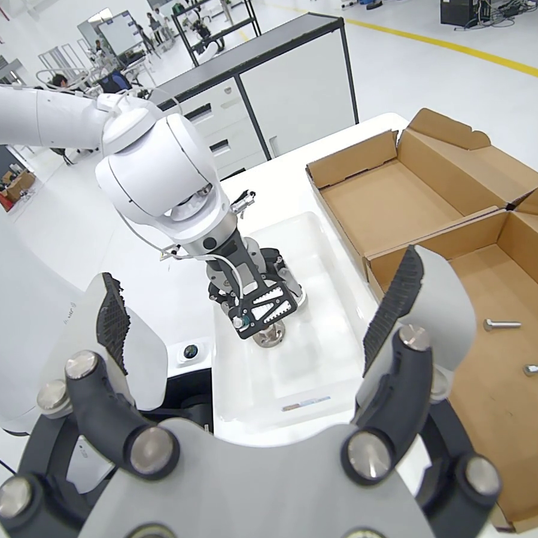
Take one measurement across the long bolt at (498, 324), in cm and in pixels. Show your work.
Physical span ≈ 4.7 cm
Edges: (483, 324), (522, 324)
Apparent span = 522 - 483 = 39 px
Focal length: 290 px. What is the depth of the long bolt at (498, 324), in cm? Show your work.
Depth = focal length × physical span / apparent span = 290 × 4.7 / 39 = 34.9 cm
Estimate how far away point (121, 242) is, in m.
2.426
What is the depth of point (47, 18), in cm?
486.8
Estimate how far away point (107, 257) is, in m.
2.350
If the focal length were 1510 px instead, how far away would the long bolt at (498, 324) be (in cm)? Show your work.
Depth = focal length × physical span / apparent span = 1510 × 4.7 / 39 = 182.0 cm
